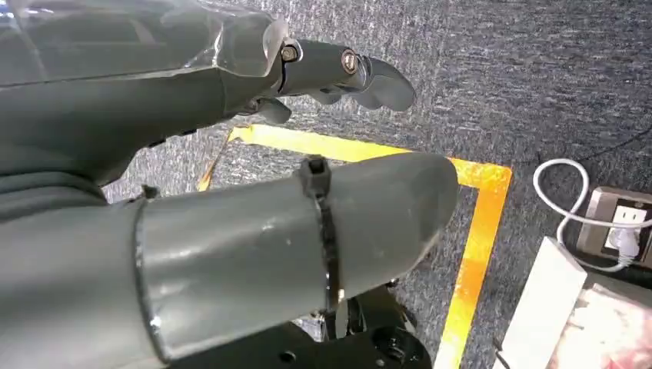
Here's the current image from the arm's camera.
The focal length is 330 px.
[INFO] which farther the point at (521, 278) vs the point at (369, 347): The point at (521, 278).
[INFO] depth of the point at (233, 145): 752 mm.
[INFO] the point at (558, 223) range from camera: 540 mm.
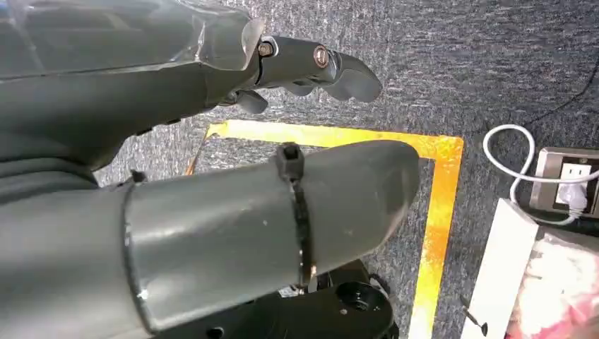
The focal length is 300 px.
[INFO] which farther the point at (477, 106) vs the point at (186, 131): The point at (186, 131).
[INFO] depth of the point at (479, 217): 563 mm.
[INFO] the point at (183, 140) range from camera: 796 mm.
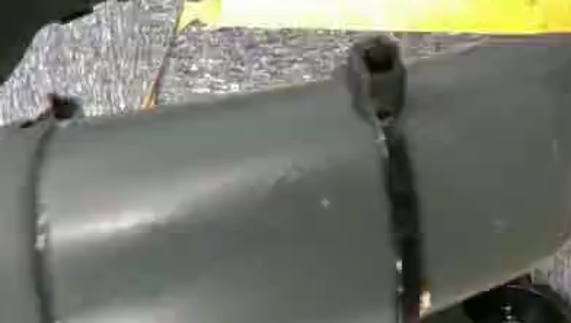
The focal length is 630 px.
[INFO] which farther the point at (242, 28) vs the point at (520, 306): The point at (242, 28).
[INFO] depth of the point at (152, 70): 828 mm.
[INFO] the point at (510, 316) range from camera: 301 mm.
